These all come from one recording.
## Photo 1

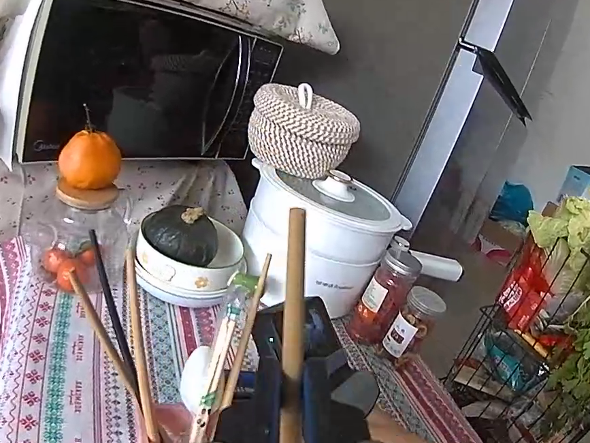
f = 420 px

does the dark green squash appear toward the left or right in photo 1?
Left
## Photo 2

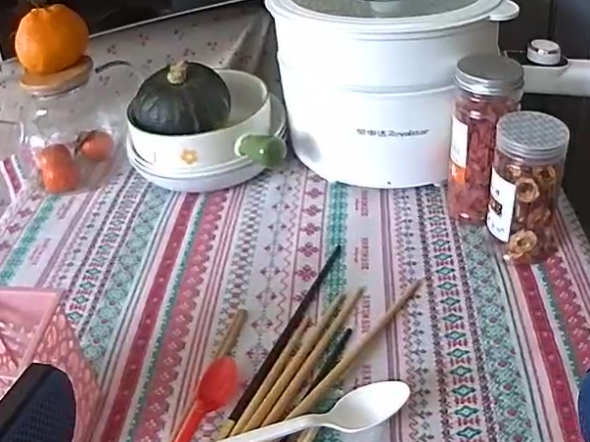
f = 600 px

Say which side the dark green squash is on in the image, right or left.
Left
